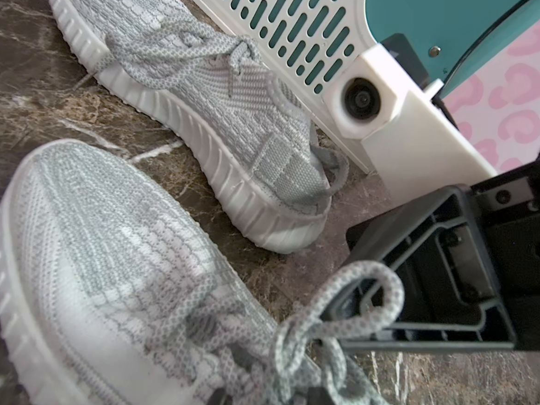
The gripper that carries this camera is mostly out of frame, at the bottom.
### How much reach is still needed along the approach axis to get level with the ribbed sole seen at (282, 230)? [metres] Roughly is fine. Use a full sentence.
Moving straight along its axis, the tool tip reaches the level of the ribbed sole seen at (282, 230) after 0.11 metres.

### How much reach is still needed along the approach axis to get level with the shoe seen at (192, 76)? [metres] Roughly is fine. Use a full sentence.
Moving straight along its axis, the tool tip reaches the level of the shoe seen at (192, 76) after 0.14 metres.

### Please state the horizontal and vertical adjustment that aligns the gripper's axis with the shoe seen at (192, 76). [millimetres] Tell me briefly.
The gripper should go 45 millimetres left and 79 millimetres up.

